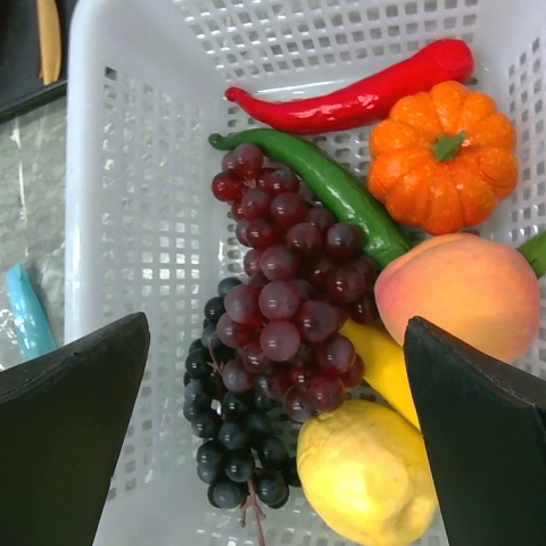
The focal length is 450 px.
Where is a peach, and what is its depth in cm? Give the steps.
Location: (473, 296)
Endpoints: (378, 279), (539, 307)
Size in the image = √((539 − 378)² + (307 − 279)²) = 163 px
Actual size ≈ 7.7 cm
Distance from the camera = focal length × actual size / size in the image = 450 × 7.7 / 163 = 21.3 cm
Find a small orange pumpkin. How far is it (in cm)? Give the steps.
Location: (441, 154)
Endpoints: (392, 108), (493, 209)
Size in the image = √((493 − 392)² + (209 − 108)²) = 143 px
Actual size ≈ 7.6 cm
Distance from the camera = focal length × actual size / size in the image = 450 × 7.6 / 143 = 23.9 cm
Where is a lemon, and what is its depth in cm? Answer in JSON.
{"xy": [365, 478], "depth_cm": 21.9}
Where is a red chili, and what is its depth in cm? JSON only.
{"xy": [360, 97], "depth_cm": 26.5}
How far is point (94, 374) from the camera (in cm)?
11.0
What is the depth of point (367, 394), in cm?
29.1
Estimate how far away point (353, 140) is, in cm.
29.5
